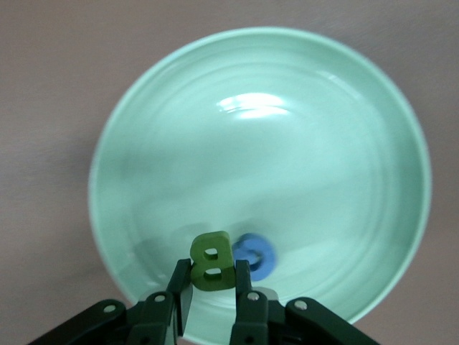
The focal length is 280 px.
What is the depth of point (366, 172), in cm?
17.6
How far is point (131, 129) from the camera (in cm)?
16.1
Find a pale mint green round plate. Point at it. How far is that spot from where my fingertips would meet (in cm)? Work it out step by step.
Where the fingertips would meet: at (212, 275), depth ≈ 16.4 cm
Pale mint green round plate: at (270, 132), depth ≈ 17.3 cm
Forward = object depth - fingertip depth = 17.3 - 16.4 = 0.9 cm
Right of the fingertips ≈ 3.5 cm
Down from the fingertips ≈ -8.5 cm
Straight-line distance = √(forward² + right² + down²) = √(0.9² + 3.5² + (-8.5)²) = 9.2 cm
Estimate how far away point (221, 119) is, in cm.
17.1
